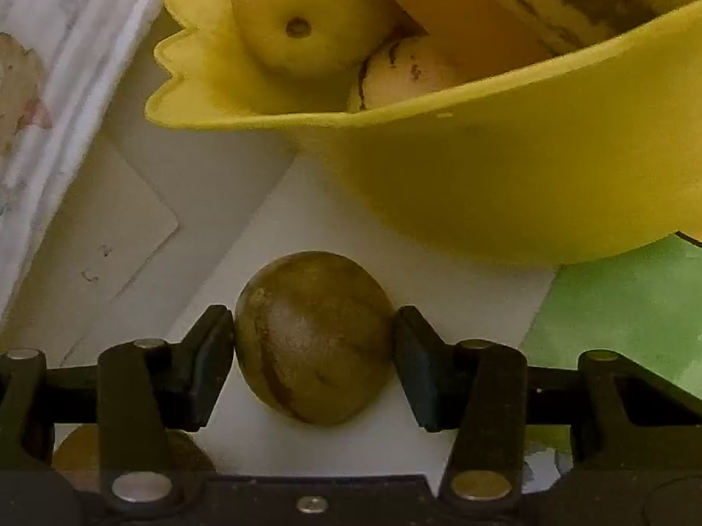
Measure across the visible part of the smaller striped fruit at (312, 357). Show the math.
True span ≈ 4.3 cm
Endpoints: (311, 425), (315, 250)
Apparent span = sqrt((315 - 311)^2 + (425 - 250)^2) = 175 px
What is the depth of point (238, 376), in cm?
18.7
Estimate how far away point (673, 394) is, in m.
0.072
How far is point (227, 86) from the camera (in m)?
0.151
